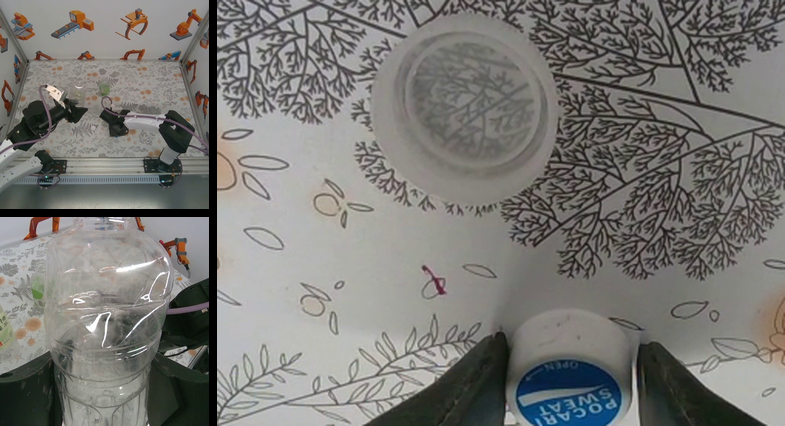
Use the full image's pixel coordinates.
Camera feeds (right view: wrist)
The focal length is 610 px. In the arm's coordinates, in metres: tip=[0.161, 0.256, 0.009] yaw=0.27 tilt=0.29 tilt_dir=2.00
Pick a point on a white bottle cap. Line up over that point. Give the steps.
White bottle cap: pixel (569, 388)
Spot straight below the gripper: (570, 351)
Error right in the picture ≈ 0.001 m
Error up in the picture ≈ 0.002 m
Picture right, in the arm's axes = (cos(yaw), sin(yaw)) = (cos(0.27), sin(0.27)) = (0.964, 0.267)
Picture up, in the arm's axes = (-sin(yaw), cos(yaw)) = (-0.267, 0.964)
Move = error right × picture right + error up × picture up = 0.001 × (0.964, 0.267) + 0.002 × (-0.267, 0.964) = (0.000, 0.002) m
Target = tip + move = (0.161, 0.256) + (0.000, 0.002) = (0.161, 0.258) m
Distance to move = √(0.000² + 0.002²) = 0.002 m
Lined up already (within 0.02 m)? 0.002 < 0.02, so yes
